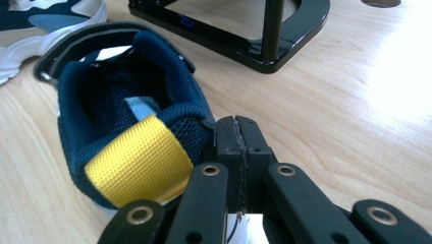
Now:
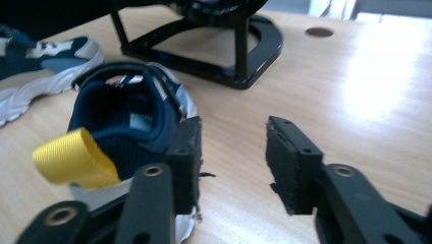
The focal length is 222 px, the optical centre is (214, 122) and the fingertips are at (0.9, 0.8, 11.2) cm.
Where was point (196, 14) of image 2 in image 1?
out of view
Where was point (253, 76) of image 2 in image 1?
[283, 56]
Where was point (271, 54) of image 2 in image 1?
[311, 27]
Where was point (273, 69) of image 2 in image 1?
[311, 48]
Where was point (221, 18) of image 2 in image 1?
out of view
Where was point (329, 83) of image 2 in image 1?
[382, 76]
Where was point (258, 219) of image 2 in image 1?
out of view
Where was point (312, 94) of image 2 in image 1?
[357, 88]
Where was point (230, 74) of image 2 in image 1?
[255, 51]
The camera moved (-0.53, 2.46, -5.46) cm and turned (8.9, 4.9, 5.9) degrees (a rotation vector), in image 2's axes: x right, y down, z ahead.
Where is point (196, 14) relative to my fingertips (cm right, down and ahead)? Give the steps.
Same point in image 1: out of view, so can't triangulate
Depth by eye ≈ 24.8 cm
Right of the camera ≈ -2.1 cm
Down from the camera ≈ -12.2 cm
From the fingertips = (right, down, depth) - fingertips = (-2.1, -12.2, 24.8) - (0.9, 0.8, 11.2) = (-3.0, -13.0, 13.6) cm
Would the fingertips close on that exact spot? no
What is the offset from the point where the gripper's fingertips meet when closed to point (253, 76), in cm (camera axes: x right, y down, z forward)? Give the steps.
Same point in image 1: (283, 56)
Lens distortion: small
Corrected for the turn = (283, 56) rotated by (-8.9, -4.9, -5.9) degrees = (256, 88)
Shift in y = 88 - 76 = 12 px
Pixels from centre = 88 - 122 = -34 px
Depth = (focal length · move down - pixels from centre · move ahead) / shift = (222 · 2.46 - (-34) · (-5.46)) / 12 = (546.12 - 185.64) / 12 = 360.48 / 12 = 30.0 cm
Right of the camera = (x - centre x) · depth / focal length = (253 - 214) · 30.0 / 222 = 5.3 cm
Down from the camera = (y - centre y) · depth / focal length = (76 - 122) · 30.0 / 222 = -6.2 cm
From the fingertips = (right, down, depth) - fingertips = (5.3, -6.2, 30.0) - (0.9, 0.8, 11.2) = (4.4, -7.0, 18.8) cm
Would the fingertips close on that exact spot? no
